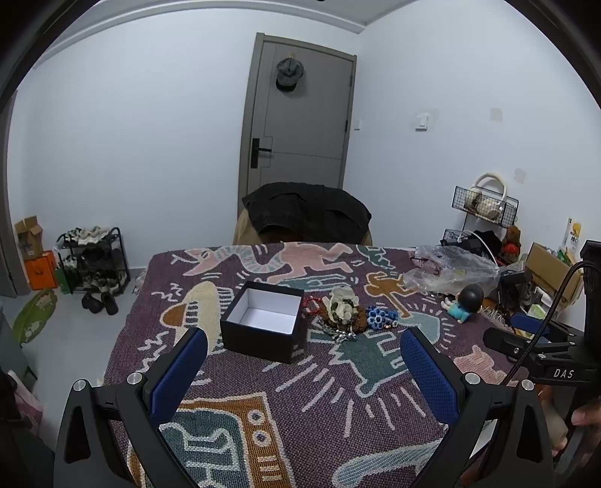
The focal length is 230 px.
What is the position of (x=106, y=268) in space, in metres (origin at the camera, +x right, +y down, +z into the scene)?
(-1.502, 0.055, 1.303)

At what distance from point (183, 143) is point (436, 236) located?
176.4 centimetres

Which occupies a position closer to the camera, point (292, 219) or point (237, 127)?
point (292, 219)

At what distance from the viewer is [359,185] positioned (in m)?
1.700

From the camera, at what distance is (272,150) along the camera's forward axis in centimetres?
162.4

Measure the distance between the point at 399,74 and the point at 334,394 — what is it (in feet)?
5.636

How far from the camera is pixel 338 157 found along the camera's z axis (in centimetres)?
182.6

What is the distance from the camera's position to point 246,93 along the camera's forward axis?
1.345 meters

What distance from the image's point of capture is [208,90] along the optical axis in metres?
1.249

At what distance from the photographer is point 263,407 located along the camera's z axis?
0.240m

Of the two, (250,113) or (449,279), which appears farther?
(250,113)

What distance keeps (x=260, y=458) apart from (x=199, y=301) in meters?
0.315

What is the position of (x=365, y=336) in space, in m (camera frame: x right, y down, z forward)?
(0.110, 0.132, 0.380)

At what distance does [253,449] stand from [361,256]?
1.898 ft

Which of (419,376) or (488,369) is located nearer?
(419,376)

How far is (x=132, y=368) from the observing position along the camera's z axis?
9.37 inches

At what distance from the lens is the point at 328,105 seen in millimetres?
1583
